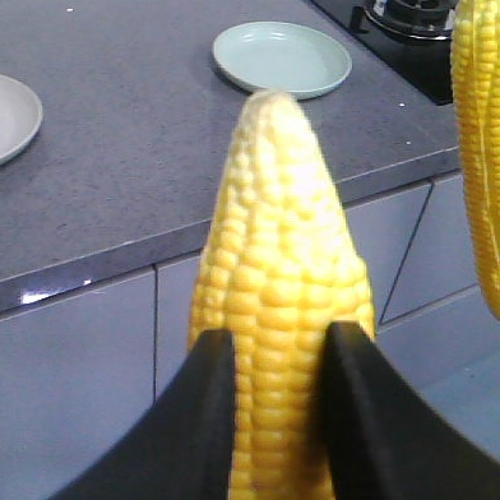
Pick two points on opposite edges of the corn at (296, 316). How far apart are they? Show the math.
Physical span ≈ 3.5 cm
Edge pixels: (191, 316), (373, 316)
Span in the image = 373 − 191 = 182 px
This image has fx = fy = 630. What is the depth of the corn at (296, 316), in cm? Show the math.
Depth = focal length × physical span ÷ span in the image = 630 × 3.5 ÷ 182 = 12.1 cm
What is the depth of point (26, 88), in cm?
76.6
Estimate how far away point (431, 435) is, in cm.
8.2
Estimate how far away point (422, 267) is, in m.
1.05
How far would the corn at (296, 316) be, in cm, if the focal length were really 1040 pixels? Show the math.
Depth = focal length × physical span ÷ span in the image = 1040 × 3.5 ÷ 182 = 20.0 cm
